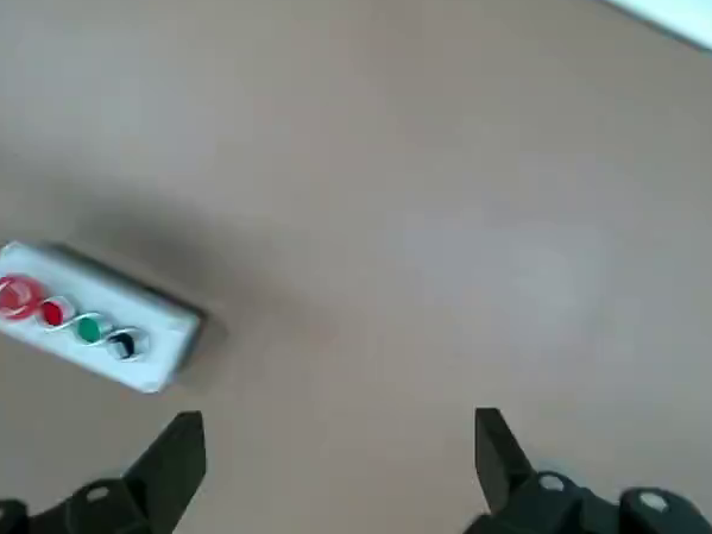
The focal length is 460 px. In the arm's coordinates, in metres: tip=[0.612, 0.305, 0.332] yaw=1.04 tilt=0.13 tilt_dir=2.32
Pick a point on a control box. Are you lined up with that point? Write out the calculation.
Control box: pixel (60, 302)
Going straight down, the gripper lands at: (350, 304)
Offset right in the image: about -0.250 m
Offset up in the image: about 0.012 m
Image right, in the arm's axes = (cos(yaw), sin(yaw)) = (cos(1.04), sin(1.04)) = (0.506, 0.862)
Image up, in the arm's axes = (-sin(yaw), cos(yaw)) = (-0.862, 0.506)
Move = offset right * image right + offset up * image up = -0.250 * (0.506, 0.862) + 0.012 * (-0.862, 0.506) = (-0.137, -0.209) m
New position = tip + move = (0.612, 0.305) + (-0.137, -0.209) = (0.475, 0.096) m
Distance to move = sqrt((-0.137)^2 + (-0.209)^2) = 0.250 m
Lined up (within 0.02 m)? 0.250 >= 0.02, so no
